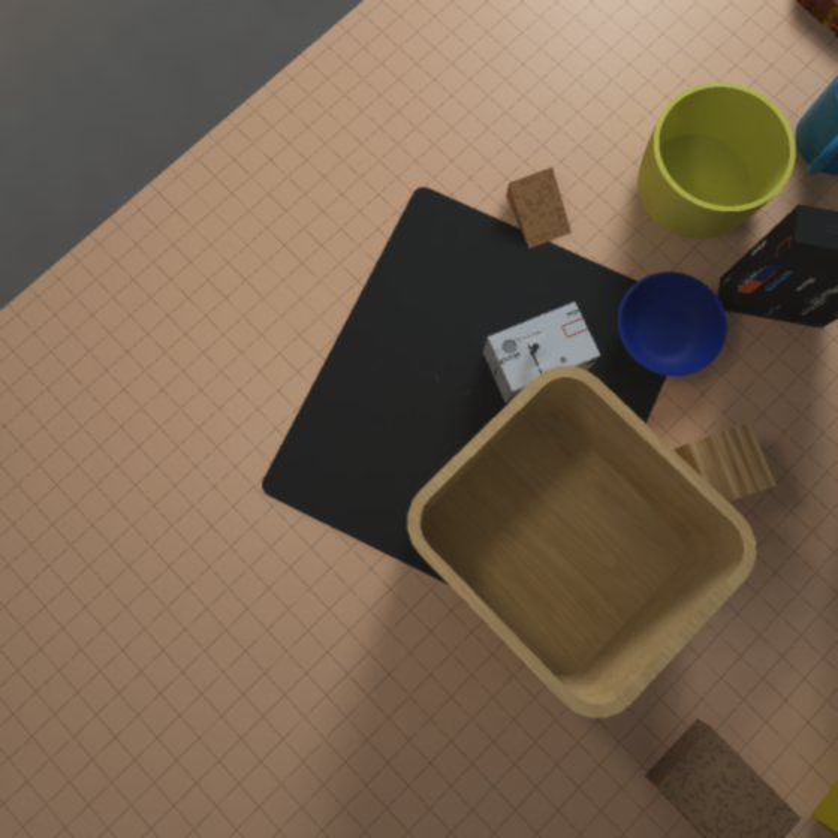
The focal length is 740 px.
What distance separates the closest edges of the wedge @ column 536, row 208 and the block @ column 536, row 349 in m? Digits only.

0.07

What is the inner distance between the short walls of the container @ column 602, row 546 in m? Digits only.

0.18

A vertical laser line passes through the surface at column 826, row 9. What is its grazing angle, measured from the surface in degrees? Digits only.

1

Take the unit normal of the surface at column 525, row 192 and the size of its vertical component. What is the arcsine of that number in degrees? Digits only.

66

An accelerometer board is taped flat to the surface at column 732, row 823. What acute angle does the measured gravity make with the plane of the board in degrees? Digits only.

90

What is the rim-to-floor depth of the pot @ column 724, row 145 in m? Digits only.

0.06

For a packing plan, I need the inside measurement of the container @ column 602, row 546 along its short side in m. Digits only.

0.16

